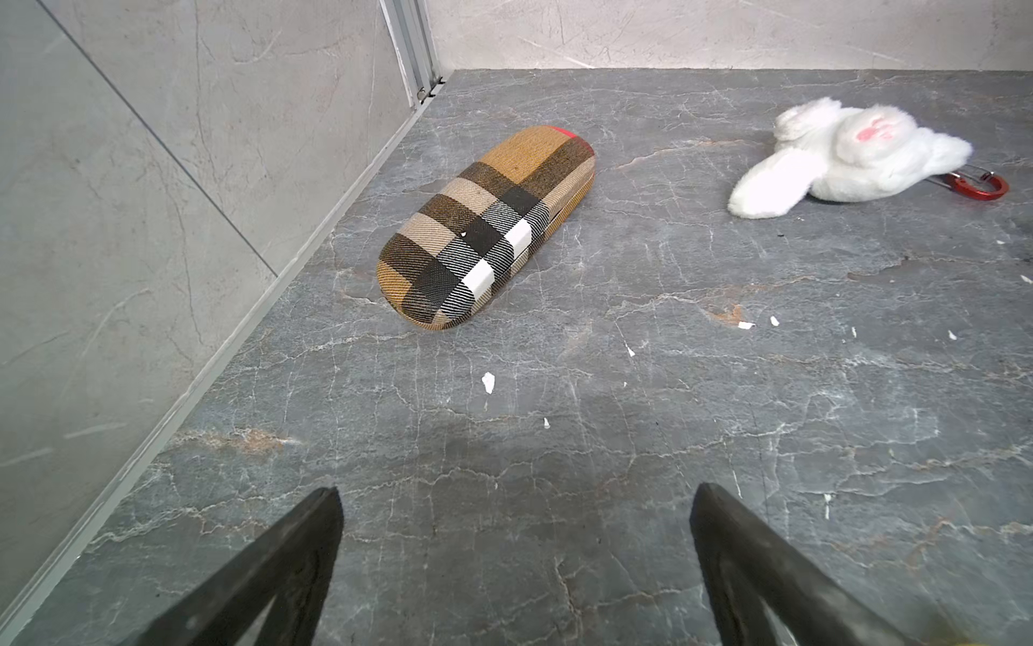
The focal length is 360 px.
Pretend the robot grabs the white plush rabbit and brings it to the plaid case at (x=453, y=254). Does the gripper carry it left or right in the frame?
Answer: left
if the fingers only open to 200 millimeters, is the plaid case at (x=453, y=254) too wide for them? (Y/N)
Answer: N.
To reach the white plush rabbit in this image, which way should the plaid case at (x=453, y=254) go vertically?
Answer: up
